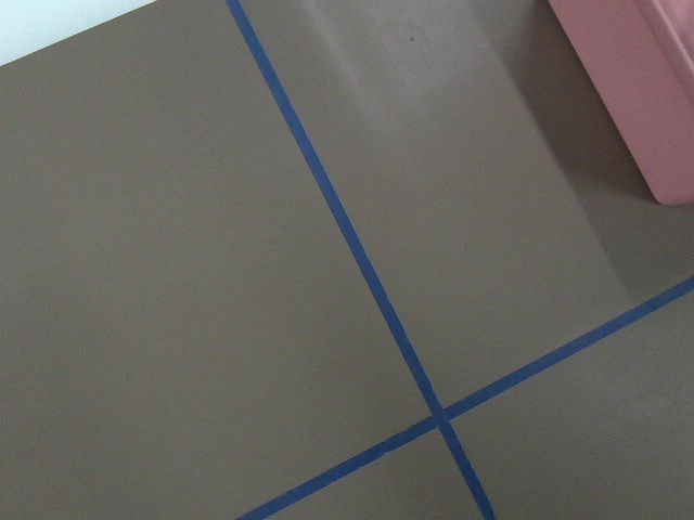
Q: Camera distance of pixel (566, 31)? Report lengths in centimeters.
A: 41.7 cm
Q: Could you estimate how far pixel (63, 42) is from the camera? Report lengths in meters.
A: 0.402 m
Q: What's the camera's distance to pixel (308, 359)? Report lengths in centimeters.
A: 39.3 cm
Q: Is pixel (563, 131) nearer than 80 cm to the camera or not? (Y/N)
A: Y
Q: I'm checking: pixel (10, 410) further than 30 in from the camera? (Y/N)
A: N
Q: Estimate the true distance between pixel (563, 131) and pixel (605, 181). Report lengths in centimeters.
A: 5.5 cm
